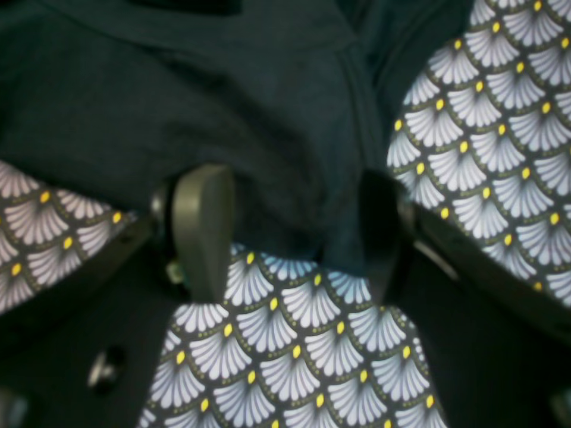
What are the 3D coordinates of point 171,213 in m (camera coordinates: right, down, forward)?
(-0.029, 0.000, 0.082)

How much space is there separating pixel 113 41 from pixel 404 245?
0.185 m

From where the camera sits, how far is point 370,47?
0.588 ft

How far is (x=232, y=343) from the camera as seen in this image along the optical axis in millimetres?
172

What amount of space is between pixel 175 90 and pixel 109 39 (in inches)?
1.89

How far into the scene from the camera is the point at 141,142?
170mm

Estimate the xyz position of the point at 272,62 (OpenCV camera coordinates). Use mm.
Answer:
(-6, -74, 160)

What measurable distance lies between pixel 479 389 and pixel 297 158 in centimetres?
11.2

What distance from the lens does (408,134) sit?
184 millimetres

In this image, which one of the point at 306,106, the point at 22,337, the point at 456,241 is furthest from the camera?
the point at 306,106

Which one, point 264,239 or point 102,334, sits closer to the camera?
point 102,334

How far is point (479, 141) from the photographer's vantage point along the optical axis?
18.5 cm

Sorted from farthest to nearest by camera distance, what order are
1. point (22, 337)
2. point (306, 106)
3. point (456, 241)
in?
point (306, 106)
point (456, 241)
point (22, 337)

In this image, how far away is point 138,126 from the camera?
171 mm

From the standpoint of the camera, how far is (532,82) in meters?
0.187

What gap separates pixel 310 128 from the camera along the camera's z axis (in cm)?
14.8

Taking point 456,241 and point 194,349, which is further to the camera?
point 194,349

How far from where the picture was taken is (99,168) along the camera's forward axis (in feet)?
0.557

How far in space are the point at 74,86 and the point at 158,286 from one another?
0.481 ft

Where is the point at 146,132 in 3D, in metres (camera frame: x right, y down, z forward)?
(-0.072, -0.042, 0.171)

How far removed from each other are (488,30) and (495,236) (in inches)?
4.86

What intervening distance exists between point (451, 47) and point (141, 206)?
0.197 m
